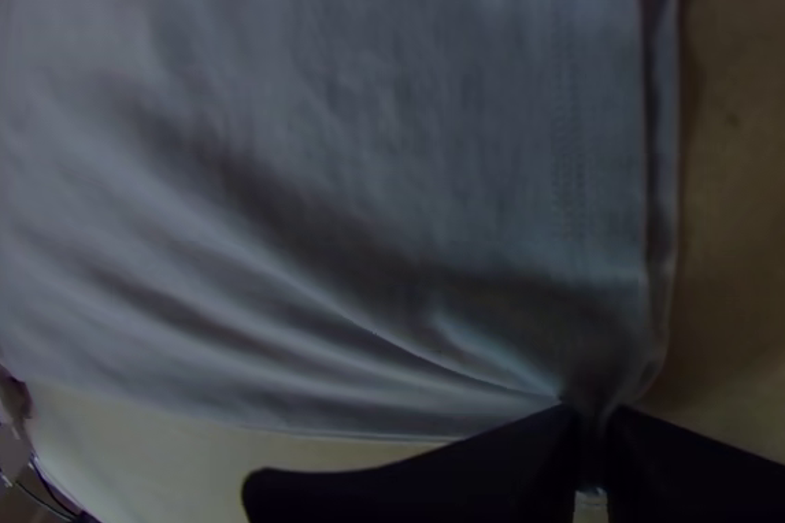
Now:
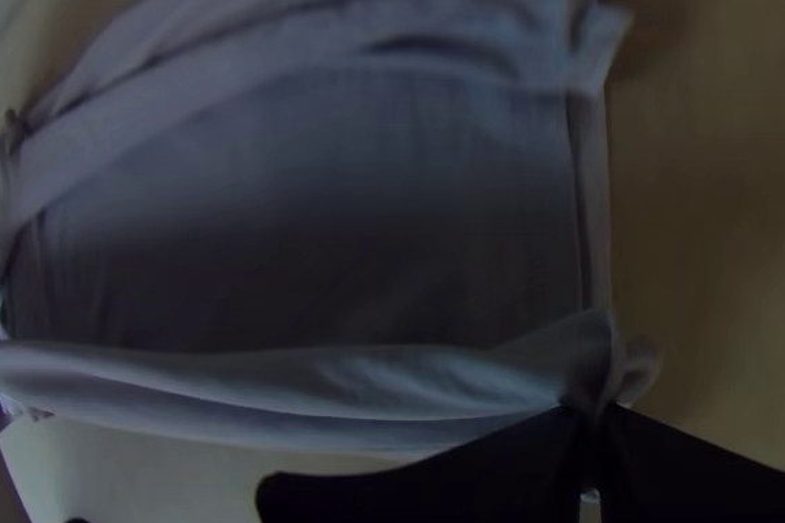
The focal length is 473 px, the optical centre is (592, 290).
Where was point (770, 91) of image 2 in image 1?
out of view
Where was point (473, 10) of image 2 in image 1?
out of view
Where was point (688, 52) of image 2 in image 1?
out of view
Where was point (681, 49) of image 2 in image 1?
out of view
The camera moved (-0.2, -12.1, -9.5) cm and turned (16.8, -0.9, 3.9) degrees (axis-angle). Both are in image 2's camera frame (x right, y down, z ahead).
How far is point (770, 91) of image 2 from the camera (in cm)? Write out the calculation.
Match in image 1: out of view, so can't triangulate
Estimated depth ≈ 15.7 cm
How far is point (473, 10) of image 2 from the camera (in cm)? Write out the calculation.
Match in image 1: out of view, so can't triangulate
Estimated depth ≈ 13.1 cm
